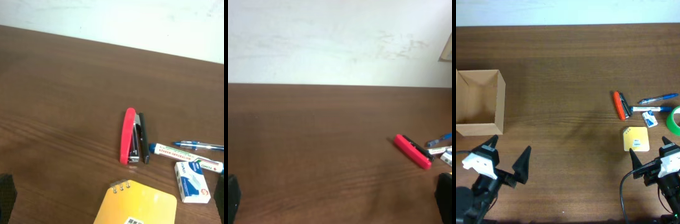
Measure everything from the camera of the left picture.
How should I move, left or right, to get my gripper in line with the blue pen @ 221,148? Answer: right
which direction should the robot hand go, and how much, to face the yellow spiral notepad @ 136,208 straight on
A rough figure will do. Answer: 2 centimeters right, 13 centimeters down
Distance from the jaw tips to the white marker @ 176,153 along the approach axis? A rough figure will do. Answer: 17 centimeters
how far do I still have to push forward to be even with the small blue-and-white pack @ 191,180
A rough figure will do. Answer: 13 centimeters
